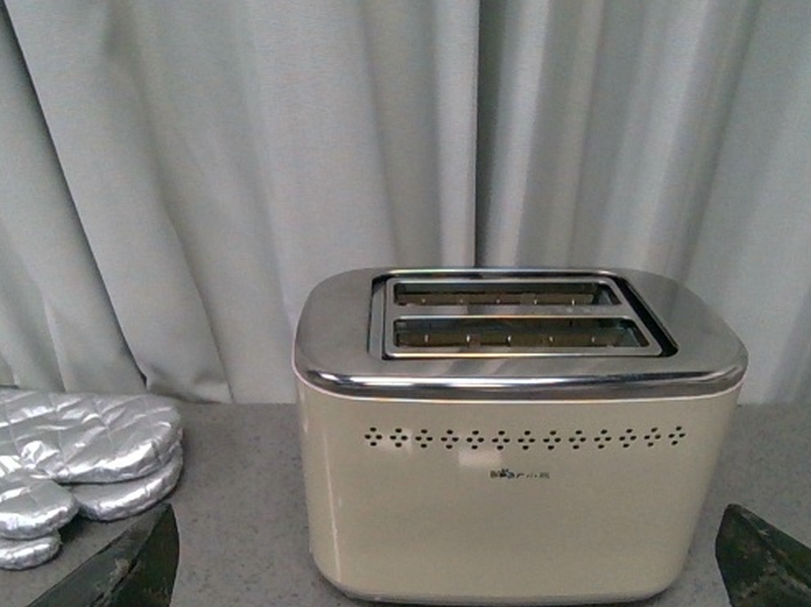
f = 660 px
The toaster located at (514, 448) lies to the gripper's right.
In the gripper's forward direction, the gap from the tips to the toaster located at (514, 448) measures 0.202 m.
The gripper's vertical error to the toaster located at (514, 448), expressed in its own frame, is 0.136 m down.
